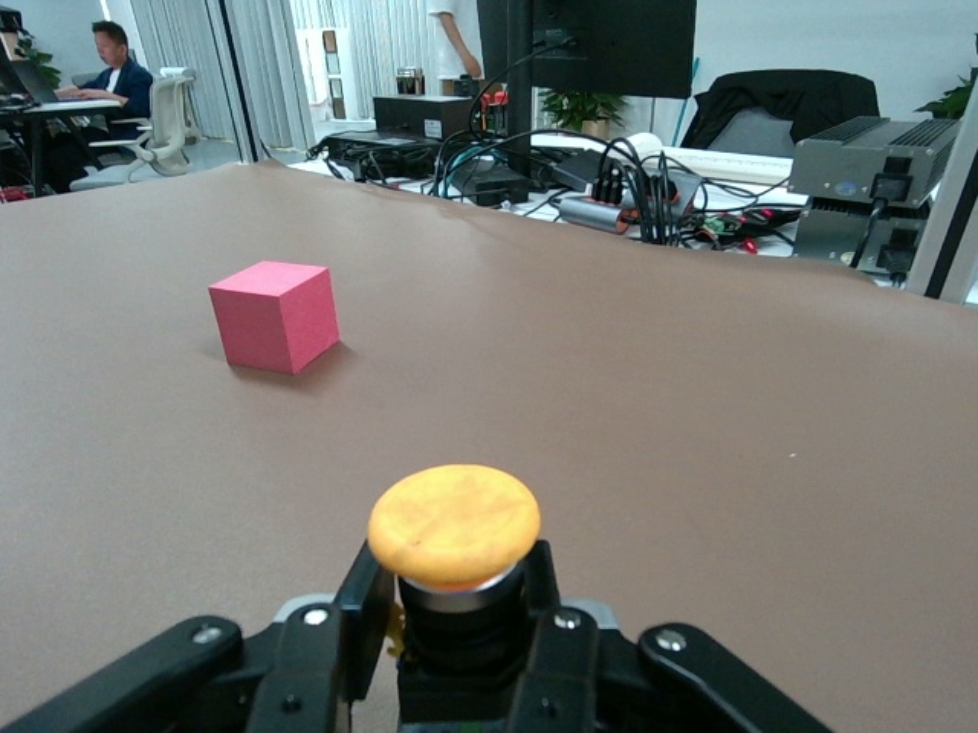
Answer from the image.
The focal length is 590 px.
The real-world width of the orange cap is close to 3.8 cm.
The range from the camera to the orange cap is 12.6 cm.
